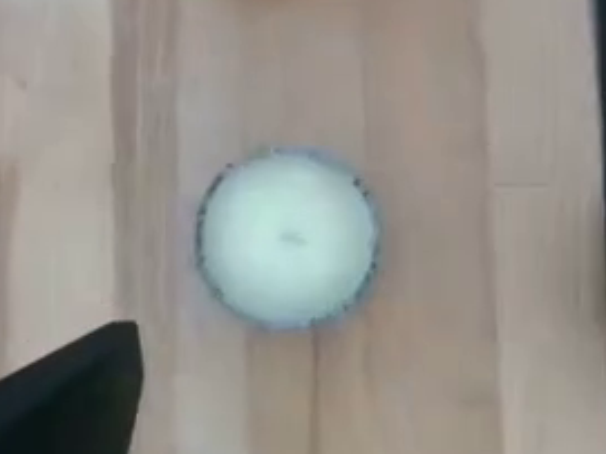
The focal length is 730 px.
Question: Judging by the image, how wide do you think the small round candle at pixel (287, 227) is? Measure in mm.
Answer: 60

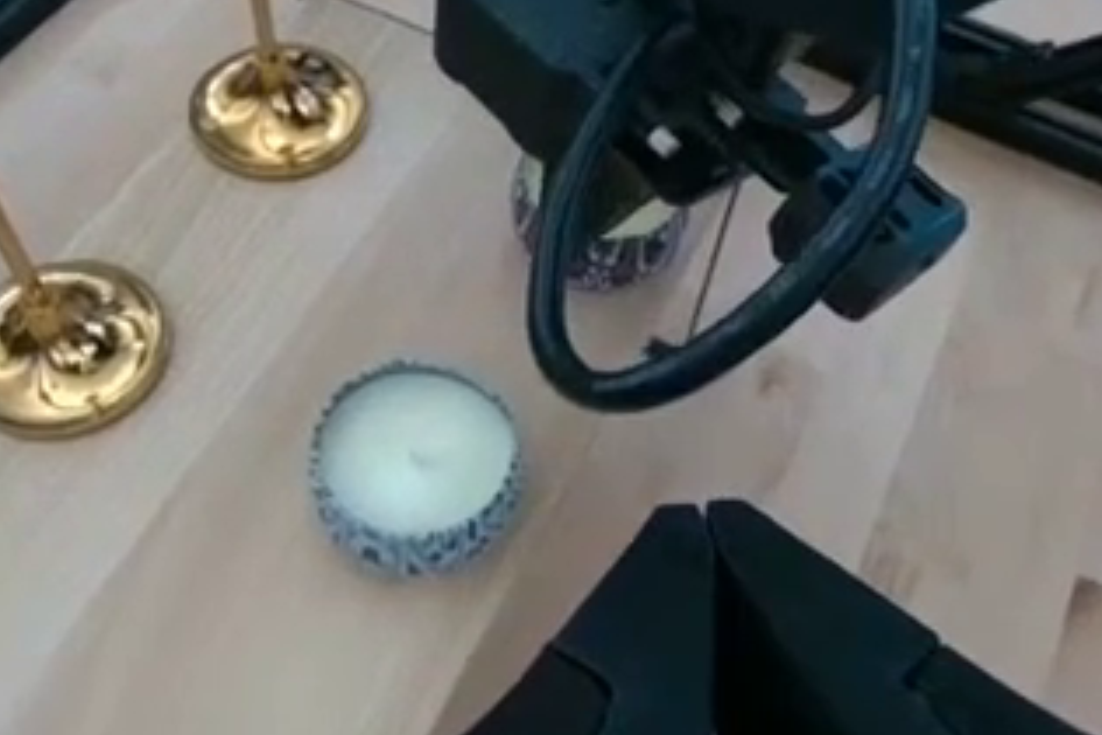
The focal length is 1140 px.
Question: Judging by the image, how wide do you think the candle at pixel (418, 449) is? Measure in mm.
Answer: 60

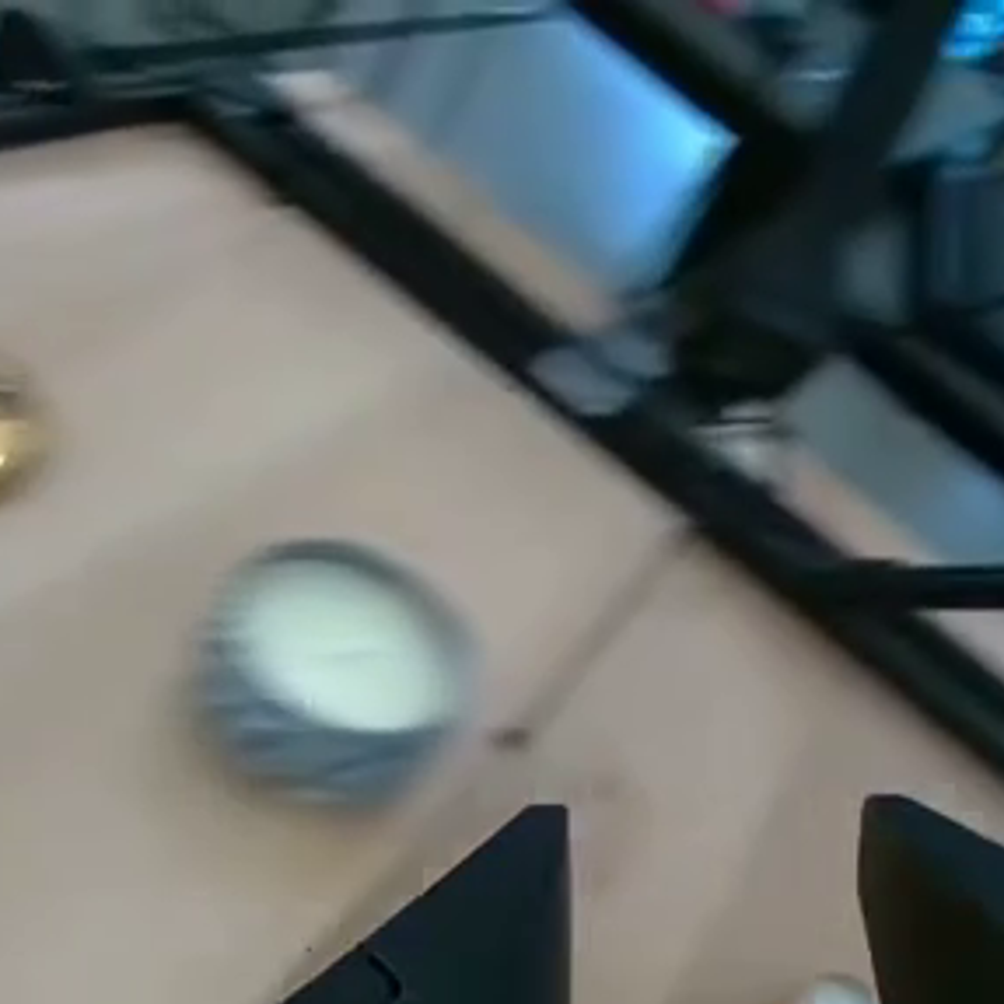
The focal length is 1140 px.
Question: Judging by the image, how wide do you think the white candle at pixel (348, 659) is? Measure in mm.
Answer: 51

